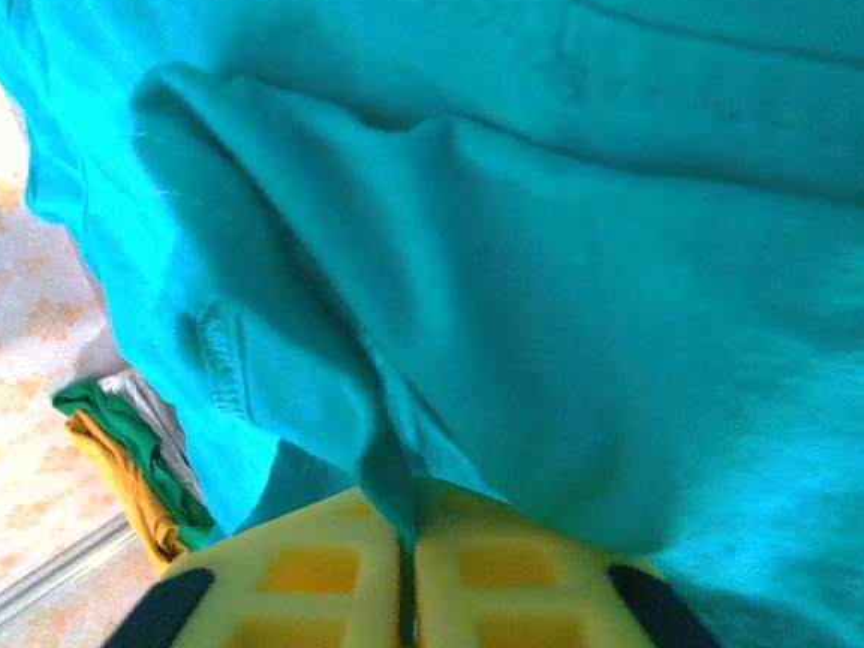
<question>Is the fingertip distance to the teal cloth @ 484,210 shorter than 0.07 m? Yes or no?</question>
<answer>yes</answer>
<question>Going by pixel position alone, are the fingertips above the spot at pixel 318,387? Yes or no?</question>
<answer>no</answer>
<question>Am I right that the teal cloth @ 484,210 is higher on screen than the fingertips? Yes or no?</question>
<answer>yes</answer>
